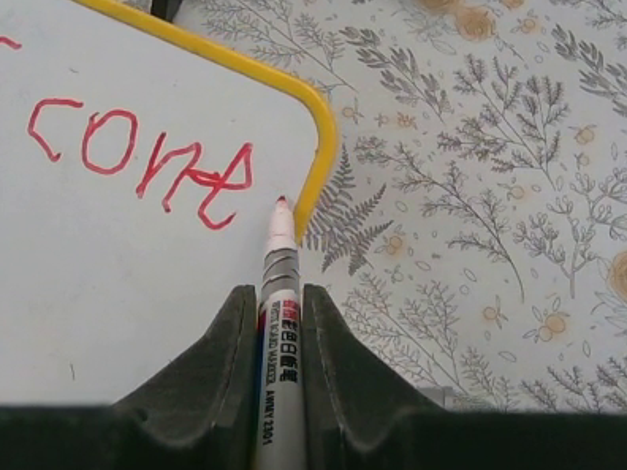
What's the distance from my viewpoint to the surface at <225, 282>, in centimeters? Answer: It's roughly 22.9 centimeters from the lens.
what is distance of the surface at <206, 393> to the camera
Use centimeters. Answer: Somewhere near 8.4 centimeters.
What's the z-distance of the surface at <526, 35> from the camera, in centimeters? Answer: I'd say 48.0 centimeters.
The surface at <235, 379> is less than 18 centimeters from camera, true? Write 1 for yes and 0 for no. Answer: 1
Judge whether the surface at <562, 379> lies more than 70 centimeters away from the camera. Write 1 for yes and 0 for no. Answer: 0
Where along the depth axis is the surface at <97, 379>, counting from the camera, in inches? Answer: Somewhere near 10.1 inches.
